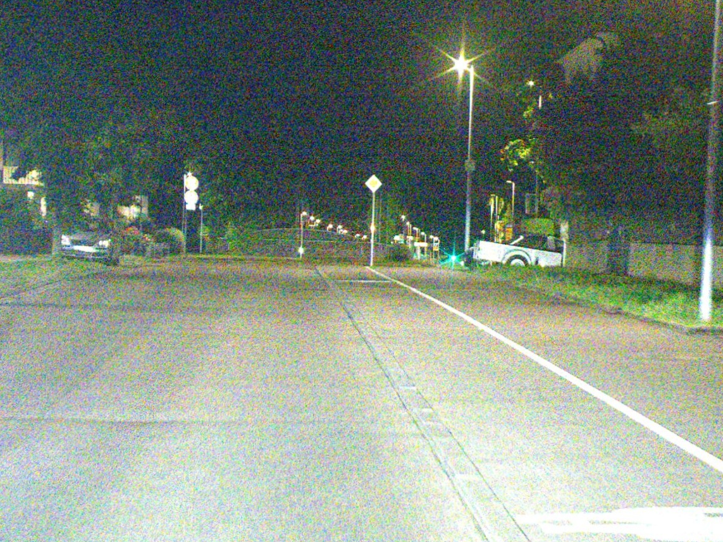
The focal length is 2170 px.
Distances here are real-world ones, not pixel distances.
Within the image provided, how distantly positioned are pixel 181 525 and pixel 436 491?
1.89 meters

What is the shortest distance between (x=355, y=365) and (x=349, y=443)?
6.65 metres

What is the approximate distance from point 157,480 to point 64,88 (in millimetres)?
43034

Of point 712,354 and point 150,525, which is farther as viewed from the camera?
point 712,354

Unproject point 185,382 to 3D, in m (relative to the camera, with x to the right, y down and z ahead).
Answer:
(-1.53, 0.97, 18.93)

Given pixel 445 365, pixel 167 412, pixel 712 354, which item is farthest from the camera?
pixel 712 354

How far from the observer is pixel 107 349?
23.4 metres

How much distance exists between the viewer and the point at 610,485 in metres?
11.8

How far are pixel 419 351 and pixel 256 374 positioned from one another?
3.35 metres

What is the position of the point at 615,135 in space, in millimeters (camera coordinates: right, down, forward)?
(6057, -3207, 51669)

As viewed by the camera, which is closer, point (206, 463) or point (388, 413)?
point (206, 463)

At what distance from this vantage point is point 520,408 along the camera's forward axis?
1642 centimetres

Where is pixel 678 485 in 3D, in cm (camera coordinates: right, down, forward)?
(173, 116, 1186)

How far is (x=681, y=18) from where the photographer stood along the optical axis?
63024 mm

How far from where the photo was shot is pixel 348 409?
16525 mm

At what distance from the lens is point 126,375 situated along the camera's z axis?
19.5 metres

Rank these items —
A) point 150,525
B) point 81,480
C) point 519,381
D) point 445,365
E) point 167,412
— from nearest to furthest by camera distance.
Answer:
point 150,525 → point 81,480 → point 167,412 → point 519,381 → point 445,365

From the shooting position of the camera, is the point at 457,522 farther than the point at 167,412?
No

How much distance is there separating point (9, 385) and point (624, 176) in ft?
95.8

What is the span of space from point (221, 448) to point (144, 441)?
69 cm

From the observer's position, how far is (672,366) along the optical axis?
817 inches

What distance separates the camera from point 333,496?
38.6ft

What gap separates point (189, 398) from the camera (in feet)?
57.0
